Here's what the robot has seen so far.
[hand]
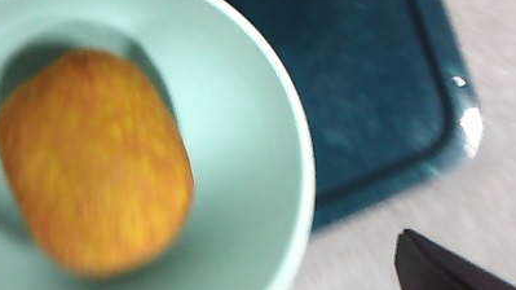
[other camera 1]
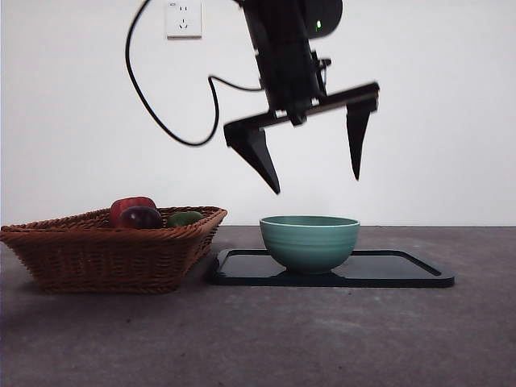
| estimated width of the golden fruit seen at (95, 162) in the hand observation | 5.6 cm |
